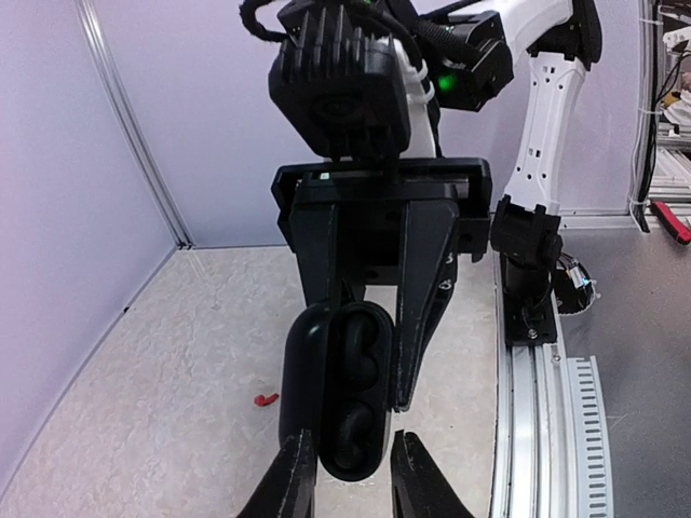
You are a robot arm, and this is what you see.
Measured from the camera, the black charging case located at (348, 416) is 12 cm away.
The z-distance from the camera to the table located at (162, 356) is 58 cm.
The range from the camera to the tiny red earbud located at (266, 400) is 47 cm.
Checking pixel (46, 172) against pixel (150, 270), the one with less depth is pixel (46, 172).
From the lens, pixel (435, 453) is about 37 cm away.
The photo places pixel (539, 353) at a depth of 43 cm.
Pixel (354, 343) is at a depth of 13 cm.
The additional distance from the camera to pixel (472, 389), beyond pixel (614, 492), is 16 cm.
